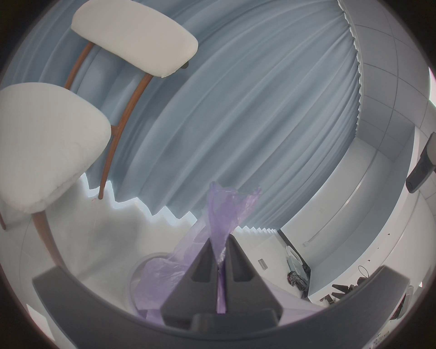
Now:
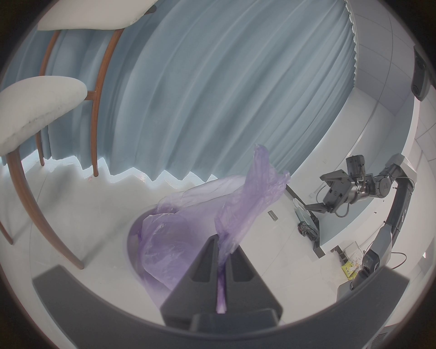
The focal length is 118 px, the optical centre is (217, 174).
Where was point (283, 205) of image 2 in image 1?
[276, 252]
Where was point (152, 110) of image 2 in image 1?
[166, 155]
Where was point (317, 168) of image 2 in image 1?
[313, 216]
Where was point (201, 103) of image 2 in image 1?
[211, 156]
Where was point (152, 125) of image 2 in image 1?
[163, 168]
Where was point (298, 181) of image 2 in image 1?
[294, 228]
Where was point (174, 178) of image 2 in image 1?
[173, 216]
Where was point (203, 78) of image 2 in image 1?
[216, 134]
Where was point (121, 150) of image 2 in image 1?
[130, 182]
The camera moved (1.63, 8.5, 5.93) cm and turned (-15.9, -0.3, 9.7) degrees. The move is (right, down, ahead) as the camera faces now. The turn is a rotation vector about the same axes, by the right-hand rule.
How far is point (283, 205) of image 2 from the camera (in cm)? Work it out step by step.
Same point in image 1: (276, 252)
Lens distortion: too large to triangulate
Estimated depth ≈ 141.0 cm
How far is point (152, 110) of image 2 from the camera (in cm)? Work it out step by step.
Same point in image 1: (166, 155)
Lens distortion: too large to triangulate
Estimated depth ≈ 42.0 cm
